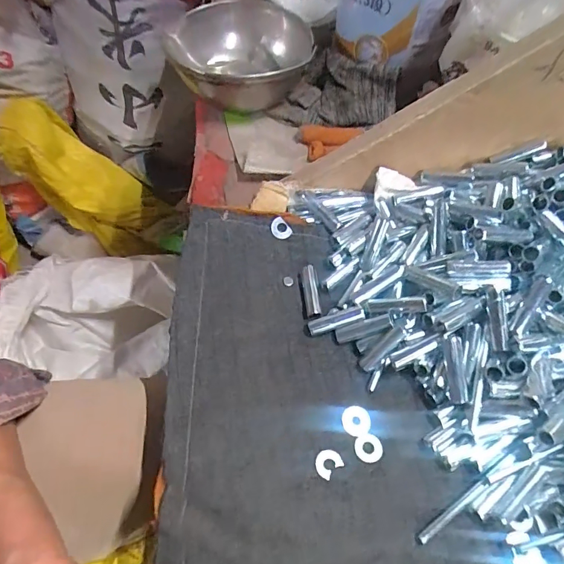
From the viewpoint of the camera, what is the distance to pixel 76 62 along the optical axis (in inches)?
28.69

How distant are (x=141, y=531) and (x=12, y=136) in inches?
26.44

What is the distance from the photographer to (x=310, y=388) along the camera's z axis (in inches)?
12.28

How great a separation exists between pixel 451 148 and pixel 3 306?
2.164ft

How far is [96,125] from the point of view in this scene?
842mm

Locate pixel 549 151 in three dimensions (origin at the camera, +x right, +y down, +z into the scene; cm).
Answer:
(23.3, -11.4, 37.5)

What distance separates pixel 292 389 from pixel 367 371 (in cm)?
5.9

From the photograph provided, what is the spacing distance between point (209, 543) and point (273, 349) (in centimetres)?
13.1

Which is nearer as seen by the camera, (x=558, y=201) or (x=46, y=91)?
(x=558, y=201)

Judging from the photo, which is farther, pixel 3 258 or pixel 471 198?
pixel 3 258

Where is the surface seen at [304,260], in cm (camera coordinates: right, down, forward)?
(1.9, -1.8, 36.4)

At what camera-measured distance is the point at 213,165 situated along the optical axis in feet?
1.384

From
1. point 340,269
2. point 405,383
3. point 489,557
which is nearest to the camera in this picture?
point 489,557

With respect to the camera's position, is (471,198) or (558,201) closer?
(558,201)

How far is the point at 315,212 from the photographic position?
1.263 feet

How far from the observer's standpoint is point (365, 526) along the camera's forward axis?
0.889ft

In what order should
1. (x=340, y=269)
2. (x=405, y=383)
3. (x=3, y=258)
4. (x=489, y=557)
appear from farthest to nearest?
(x=3, y=258)
(x=340, y=269)
(x=405, y=383)
(x=489, y=557)

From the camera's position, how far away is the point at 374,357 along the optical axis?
0.319m

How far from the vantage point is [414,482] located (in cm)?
28.4

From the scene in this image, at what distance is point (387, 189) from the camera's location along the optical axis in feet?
1.225

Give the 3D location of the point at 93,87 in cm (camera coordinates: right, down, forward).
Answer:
(-33.3, -34.4, 76.1)

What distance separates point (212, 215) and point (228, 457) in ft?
0.610

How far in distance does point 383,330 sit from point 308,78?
32.1 centimetres
